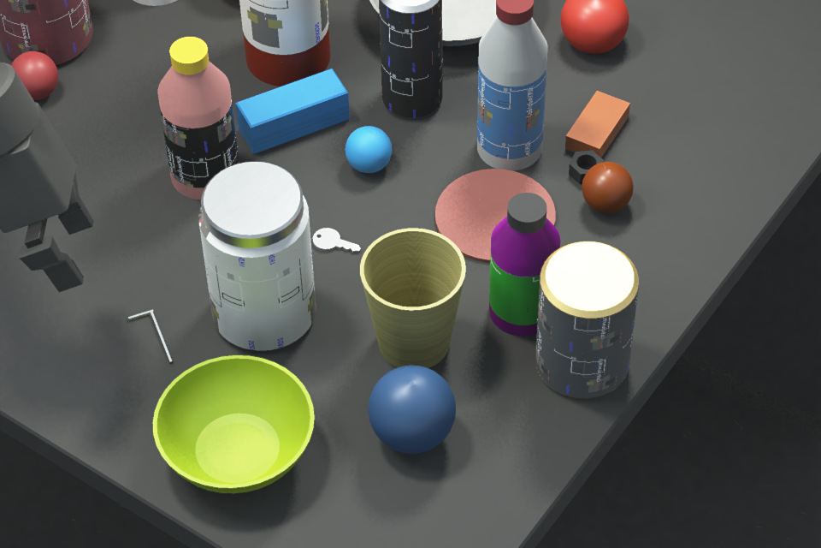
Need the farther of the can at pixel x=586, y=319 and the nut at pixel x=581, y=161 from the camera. The nut, I'd say.
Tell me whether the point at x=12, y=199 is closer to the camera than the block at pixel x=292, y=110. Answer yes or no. yes
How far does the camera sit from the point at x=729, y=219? Depth: 172 centimeters.
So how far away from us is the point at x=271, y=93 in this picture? The camera is 177 centimeters from the point at x=271, y=93.
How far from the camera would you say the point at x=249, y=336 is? 162 centimeters.
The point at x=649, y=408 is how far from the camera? The depth is 244 centimeters.
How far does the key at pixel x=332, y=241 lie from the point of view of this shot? About 171 centimeters.
